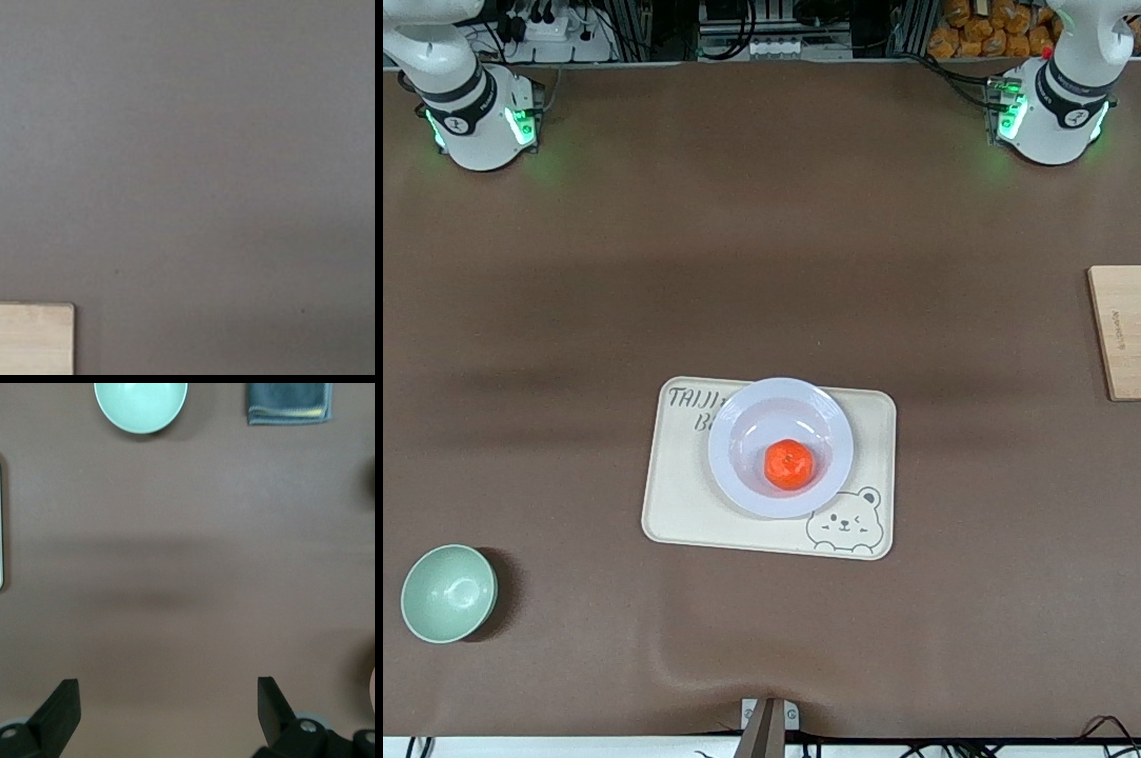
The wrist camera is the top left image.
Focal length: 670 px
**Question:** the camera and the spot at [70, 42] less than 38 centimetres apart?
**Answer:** no

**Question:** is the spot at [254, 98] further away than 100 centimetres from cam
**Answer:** no

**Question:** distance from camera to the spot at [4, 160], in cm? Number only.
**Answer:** 56.7

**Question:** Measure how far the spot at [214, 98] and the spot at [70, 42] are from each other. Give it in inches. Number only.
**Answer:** 5.1

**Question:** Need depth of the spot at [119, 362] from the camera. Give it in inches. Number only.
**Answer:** 22.8

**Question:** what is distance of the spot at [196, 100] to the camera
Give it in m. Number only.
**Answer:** 0.576

